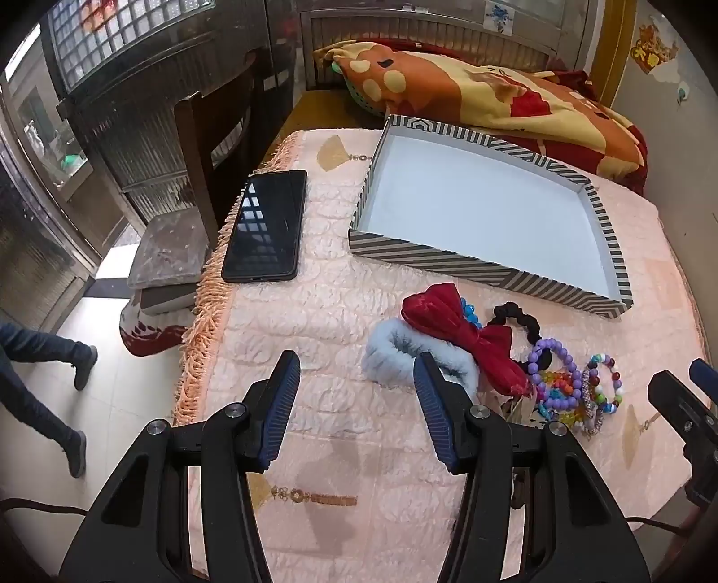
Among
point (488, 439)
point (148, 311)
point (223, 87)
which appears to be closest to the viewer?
point (488, 439)

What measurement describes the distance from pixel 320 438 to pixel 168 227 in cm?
76.2

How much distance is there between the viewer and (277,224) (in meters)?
0.272

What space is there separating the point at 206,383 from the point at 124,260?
1.735m

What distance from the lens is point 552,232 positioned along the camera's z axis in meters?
0.275

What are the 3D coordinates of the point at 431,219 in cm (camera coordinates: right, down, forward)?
(8.0, -7.8, 27.9)

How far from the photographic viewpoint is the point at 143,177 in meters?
0.726

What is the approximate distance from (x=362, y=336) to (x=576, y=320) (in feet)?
0.737

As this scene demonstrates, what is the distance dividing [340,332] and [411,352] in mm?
67

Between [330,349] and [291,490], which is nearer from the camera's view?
[291,490]

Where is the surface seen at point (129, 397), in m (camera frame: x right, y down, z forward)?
(-1.044, 0.481, 0.891)

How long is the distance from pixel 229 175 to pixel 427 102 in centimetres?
35.1

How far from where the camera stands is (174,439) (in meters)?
0.066

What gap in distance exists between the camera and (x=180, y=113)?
23.7 cm

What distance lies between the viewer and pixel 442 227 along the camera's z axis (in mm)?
273

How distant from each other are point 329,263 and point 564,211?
33.4 cm

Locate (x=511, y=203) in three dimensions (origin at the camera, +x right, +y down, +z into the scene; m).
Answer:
(0.198, -0.114, 0.298)

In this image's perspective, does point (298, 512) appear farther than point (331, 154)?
No

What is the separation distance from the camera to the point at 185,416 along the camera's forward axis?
0.179 m

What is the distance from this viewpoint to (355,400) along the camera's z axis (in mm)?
195

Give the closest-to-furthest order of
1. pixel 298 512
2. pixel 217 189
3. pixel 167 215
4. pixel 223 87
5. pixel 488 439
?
pixel 488 439
pixel 298 512
pixel 223 87
pixel 217 189
pixel 167 215

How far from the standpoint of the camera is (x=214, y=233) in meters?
0.453

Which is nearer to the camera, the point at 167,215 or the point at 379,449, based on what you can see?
the point at 379,449
